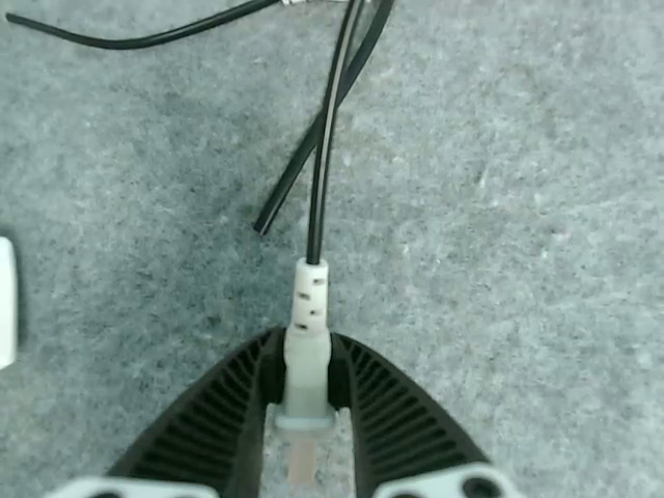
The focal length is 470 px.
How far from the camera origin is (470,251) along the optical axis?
6.65 inches

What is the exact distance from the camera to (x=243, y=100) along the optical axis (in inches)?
7.41

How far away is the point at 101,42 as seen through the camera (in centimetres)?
19.7

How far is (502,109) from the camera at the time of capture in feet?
0.601

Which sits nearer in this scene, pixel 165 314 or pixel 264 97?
pixel 165 314

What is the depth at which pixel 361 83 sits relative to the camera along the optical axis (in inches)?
7.41

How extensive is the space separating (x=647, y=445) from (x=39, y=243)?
224 millimetres

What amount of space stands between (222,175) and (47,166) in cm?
6.9

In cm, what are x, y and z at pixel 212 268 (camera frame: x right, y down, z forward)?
(-4.9, 0.7, 17.2)

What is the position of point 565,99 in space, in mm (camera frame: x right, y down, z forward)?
(86, -59, 183)

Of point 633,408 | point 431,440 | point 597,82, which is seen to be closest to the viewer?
point 431,440

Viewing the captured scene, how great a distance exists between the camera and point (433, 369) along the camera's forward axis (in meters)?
0.159

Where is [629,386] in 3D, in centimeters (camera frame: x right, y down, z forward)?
(9.4, 4.5, 15.6)

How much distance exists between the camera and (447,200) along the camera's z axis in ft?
0.571

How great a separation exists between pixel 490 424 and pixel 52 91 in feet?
0.692

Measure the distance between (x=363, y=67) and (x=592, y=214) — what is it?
10.4cm

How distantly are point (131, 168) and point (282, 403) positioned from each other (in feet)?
0.381

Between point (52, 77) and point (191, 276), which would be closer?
point (191, 276)

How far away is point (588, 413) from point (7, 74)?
10.20 inches

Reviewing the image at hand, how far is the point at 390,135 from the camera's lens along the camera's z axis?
0.182 meters

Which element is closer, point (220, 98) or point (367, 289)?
point (367, 289)

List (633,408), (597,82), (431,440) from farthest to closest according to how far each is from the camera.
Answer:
(597,82), (633,408), (431,440)

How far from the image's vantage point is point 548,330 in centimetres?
16.1
